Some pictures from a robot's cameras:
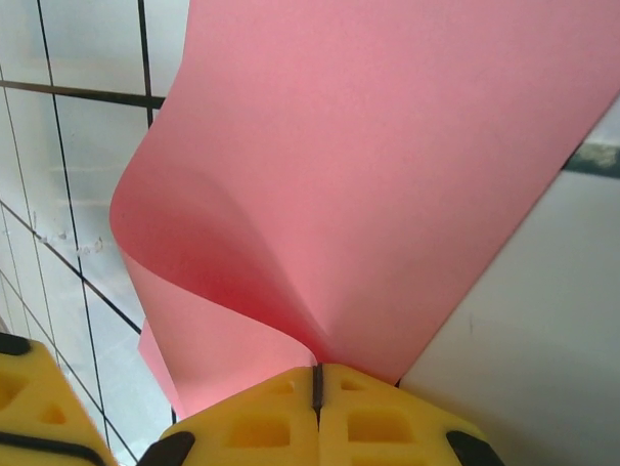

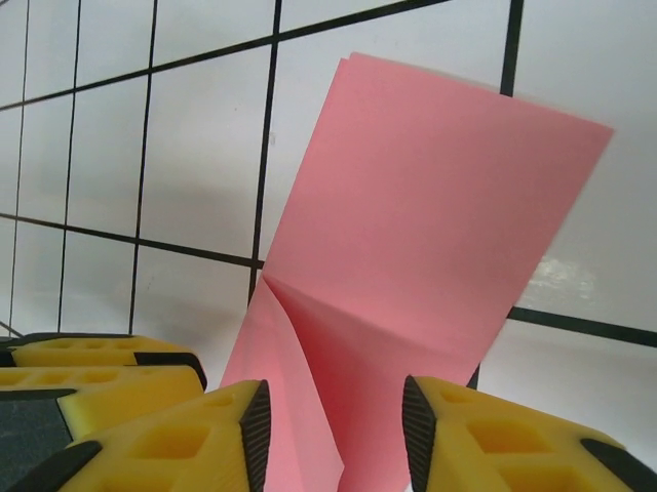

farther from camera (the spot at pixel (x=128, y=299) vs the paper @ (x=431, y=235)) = spot at pixel (x=128, y=299)
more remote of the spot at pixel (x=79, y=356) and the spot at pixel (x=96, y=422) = spot at pixel (x=79, y=356)
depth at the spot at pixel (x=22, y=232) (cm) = 34.9
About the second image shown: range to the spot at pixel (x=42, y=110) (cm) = 32.7
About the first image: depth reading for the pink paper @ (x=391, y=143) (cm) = 7.3
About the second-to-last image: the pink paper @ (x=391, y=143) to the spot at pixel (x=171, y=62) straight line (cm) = 7.8
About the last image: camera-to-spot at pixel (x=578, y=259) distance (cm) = 11.1
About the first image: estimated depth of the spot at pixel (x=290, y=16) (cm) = 8.4
